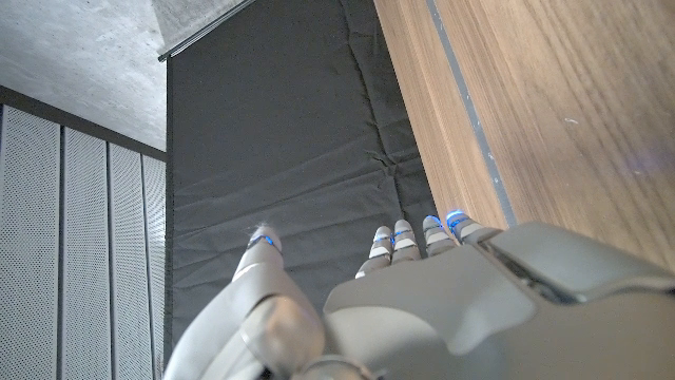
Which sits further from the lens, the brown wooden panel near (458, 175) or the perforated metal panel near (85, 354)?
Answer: Checking the perforated metal panel near (85, 354) against the brown wooden panel near (458, 175), the farther from the camera turns out to be the perforated metal panel.
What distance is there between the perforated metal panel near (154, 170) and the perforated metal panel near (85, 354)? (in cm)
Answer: The straight-line distance between the perforated metal panel near (154, 170) and the perforated metal panel near (85, 354) is 106.7 cm.
